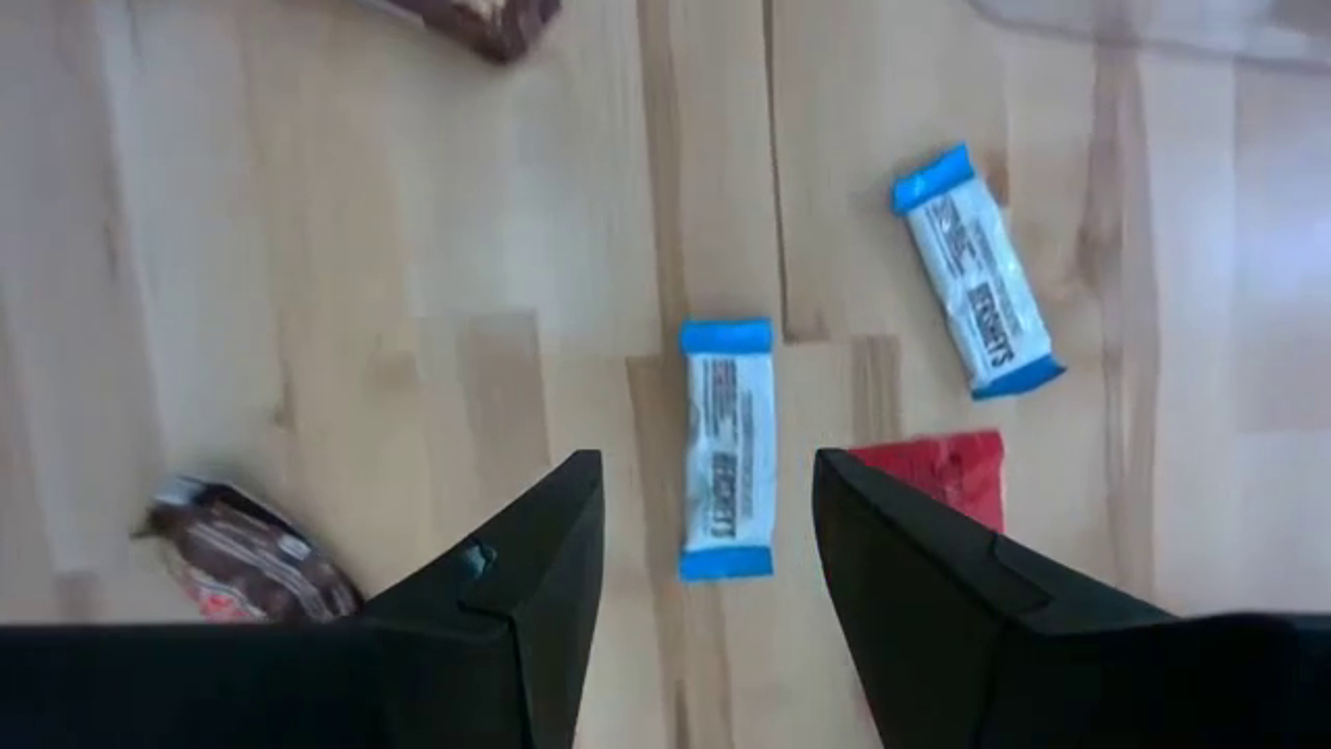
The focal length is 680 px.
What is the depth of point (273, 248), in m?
0.23
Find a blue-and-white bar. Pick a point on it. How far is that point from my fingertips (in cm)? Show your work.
Where the fingertips would meet: at (727, 486), depth ≈ 10.9 cm
Blue-and-white bar: at (728, 477), depth ≈ 23.8 cm
Forward = object depth − fingertip depth = 23.8 − 10.9 = 12.9 cm
Right of the fingertips ≈ 1.3 cm
Down from the fingertips ≈ 1.9 cm
Distance = √(forward² + right² + down²) = √(12.9² + 1.3² + 1.9²) = 13.1 cm
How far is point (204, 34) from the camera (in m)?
0.22
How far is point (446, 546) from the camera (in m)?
0.25
